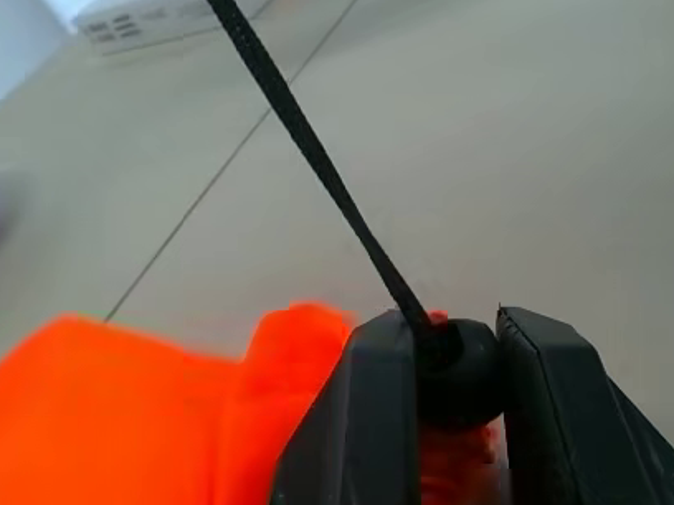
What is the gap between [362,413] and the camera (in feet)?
0.225

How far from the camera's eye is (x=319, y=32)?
0.374m

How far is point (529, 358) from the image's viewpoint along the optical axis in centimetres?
7.6

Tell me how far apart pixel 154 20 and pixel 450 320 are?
0.478 m

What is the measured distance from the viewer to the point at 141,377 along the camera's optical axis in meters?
0.187

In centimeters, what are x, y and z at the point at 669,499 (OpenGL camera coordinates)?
(3.2, -2.4, -5.9)

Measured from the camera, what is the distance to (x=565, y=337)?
7.9cm

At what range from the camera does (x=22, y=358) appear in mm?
216

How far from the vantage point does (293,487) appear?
0.065m

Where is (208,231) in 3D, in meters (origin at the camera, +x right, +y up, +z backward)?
(-0.052, 0.008, -0.275)

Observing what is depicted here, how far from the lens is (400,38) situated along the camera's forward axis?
0.318 m

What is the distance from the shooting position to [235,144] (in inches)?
12.66

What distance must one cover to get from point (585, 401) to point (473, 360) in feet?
0.071

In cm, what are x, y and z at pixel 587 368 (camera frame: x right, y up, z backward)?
(2.9, -1.3, -7.2)

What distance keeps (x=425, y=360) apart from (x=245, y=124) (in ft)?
0.866
